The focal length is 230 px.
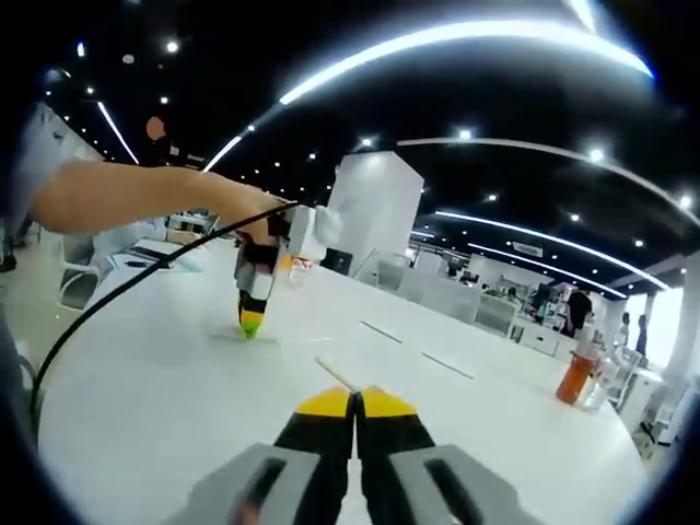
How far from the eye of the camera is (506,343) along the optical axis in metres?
0.694

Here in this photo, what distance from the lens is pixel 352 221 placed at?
307.4cm

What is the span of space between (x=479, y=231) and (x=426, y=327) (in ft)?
16.915

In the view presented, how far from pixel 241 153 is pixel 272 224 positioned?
555.9 centimetres

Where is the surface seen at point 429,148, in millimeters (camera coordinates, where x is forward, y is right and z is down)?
(2996, 1177, -1967)

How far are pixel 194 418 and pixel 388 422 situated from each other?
6.35 inches

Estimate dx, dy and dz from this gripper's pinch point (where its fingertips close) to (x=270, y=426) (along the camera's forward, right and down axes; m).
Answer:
(0.029, -0.080, 0.071)

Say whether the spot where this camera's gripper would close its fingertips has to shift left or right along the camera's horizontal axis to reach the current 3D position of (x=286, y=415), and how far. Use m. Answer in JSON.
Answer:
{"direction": "left", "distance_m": 0.072}

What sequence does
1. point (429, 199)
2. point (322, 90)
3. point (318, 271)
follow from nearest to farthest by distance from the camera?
1. point (318, 271)
2. point (322, 90)
3. point (429, 199)

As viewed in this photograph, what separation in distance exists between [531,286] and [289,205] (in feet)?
20.018

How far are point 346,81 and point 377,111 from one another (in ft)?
2.023

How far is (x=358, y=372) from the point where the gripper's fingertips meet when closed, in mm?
185

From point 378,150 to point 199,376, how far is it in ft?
12.276

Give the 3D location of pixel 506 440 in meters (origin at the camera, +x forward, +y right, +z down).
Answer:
(0.178, 0.188, 0.200)

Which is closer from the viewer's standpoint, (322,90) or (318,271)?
(318,271)

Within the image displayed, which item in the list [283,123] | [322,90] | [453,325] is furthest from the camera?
[283,123]

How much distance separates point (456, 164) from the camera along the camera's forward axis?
10.349ft

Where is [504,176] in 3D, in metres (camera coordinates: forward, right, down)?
(2.875, 2.465, -1.619)

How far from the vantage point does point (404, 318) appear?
2.262ft

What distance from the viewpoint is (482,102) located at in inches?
64.86

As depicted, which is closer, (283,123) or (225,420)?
(225,420)

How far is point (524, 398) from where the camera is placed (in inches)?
11.41

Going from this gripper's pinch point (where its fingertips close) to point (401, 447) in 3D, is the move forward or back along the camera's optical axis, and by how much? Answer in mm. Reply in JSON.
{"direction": "back", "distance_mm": 70}

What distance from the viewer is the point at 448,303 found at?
122.9 centimetres

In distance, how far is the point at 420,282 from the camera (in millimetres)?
1413

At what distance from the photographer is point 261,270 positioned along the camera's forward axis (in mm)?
227
